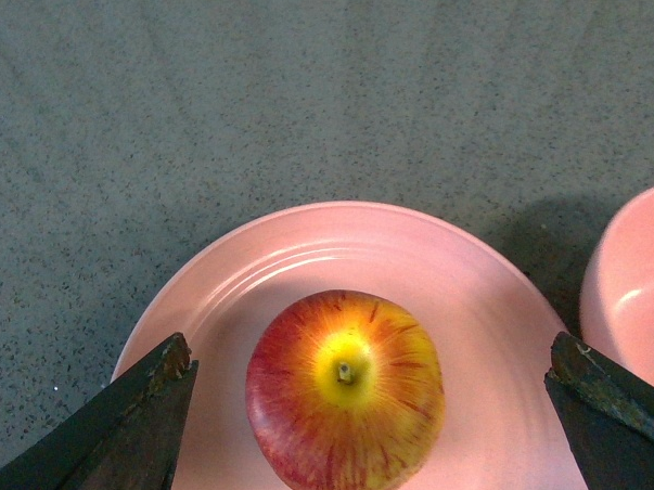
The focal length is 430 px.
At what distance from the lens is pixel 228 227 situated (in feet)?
0.820

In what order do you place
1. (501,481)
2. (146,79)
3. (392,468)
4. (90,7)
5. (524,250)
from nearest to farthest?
1. (392,468)
2. (501,481)
3. (524,250)
4. (146,79)
5. (90,7)

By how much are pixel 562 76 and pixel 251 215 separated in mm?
252

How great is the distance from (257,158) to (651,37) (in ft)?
1.071

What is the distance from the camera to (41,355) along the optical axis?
21.0 centimetres

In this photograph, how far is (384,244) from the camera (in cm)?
22.3

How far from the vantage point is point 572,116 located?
0.975 ft

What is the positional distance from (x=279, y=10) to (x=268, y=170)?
177 millimetres

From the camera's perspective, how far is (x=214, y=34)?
348mm

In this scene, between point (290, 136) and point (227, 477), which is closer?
point (227, 477)

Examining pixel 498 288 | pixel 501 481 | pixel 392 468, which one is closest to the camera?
pixel 392 468

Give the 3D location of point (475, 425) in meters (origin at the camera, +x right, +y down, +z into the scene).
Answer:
(0.065, 0.079, 0.188)

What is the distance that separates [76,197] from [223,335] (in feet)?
0.454

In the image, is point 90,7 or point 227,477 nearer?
point 227,477

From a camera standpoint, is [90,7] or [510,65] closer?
[510,65]

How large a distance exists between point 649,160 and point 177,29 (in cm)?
35.8

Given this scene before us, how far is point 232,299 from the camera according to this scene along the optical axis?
0.212 m

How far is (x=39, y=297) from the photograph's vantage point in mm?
227

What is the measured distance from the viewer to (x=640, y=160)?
0.276m

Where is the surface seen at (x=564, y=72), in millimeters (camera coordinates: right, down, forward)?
(177, -129, 322)

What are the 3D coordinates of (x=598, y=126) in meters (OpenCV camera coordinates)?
(0.184, -0.080, 0.293)

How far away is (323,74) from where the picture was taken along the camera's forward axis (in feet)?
1.055

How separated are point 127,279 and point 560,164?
269mm
